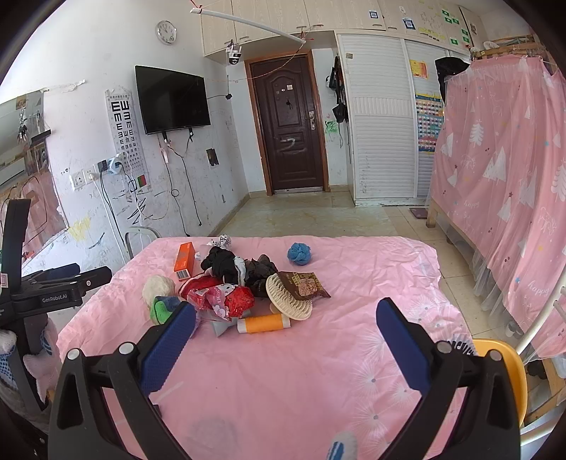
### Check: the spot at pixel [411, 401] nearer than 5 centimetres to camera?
nope

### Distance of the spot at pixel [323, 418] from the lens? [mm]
about 130 millimetres

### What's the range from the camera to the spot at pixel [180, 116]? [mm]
about 1436 millimetres

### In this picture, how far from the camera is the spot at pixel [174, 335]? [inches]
about 3.2 inches

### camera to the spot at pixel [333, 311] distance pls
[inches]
about 9.2 inches

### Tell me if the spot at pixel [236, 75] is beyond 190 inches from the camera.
nope

